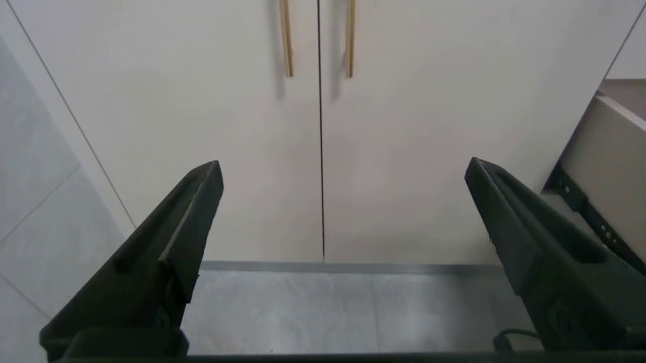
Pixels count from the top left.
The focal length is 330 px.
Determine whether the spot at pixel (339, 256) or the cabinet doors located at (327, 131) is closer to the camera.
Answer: cabinet doors located at (327, 131)
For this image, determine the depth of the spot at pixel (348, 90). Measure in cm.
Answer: 50.0
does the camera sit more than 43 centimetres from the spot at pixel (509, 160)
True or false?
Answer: True.
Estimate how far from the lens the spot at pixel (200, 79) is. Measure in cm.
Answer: 48.9
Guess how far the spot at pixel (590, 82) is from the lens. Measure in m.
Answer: 0.481
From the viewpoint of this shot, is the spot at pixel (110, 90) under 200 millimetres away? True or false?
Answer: False.
